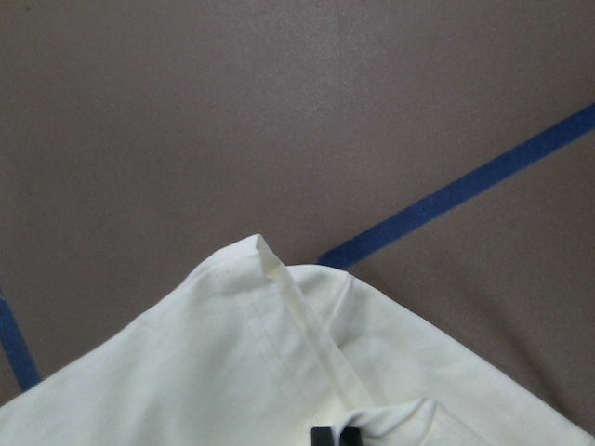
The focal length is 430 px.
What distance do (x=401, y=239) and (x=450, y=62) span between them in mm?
84

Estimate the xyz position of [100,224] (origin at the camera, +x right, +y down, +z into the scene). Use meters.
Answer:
(-0.090, 0.001, 0.197)

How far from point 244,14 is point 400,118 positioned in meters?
0.09

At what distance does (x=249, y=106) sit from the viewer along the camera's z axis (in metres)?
0.20

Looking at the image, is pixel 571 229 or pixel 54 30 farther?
pixel 54 30

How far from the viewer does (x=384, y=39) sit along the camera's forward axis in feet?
0.65

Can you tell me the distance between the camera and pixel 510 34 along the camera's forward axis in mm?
194

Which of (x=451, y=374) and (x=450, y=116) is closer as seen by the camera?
(x=451, y=374)

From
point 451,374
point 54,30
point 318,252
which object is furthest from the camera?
point 54,30

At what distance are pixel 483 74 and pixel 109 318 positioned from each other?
0.20 metres

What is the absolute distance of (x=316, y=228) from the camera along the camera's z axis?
188 mm

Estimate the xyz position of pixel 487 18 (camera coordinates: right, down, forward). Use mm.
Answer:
(86, -93, 196)

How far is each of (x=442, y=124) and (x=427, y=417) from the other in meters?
0.12

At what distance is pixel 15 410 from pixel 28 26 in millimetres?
182

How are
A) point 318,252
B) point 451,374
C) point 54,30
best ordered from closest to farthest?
point 451,374 < point 318,252 < point 54,30

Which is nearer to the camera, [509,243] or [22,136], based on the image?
[509,243]

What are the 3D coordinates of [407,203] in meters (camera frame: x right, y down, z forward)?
(0.047, -0.008, 0.186)

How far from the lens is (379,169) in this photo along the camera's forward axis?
0.19 meters

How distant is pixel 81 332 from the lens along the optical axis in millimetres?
189

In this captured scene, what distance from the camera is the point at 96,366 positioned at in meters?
0.19

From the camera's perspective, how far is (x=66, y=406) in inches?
7.26

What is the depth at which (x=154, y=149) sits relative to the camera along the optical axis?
0.656 feet
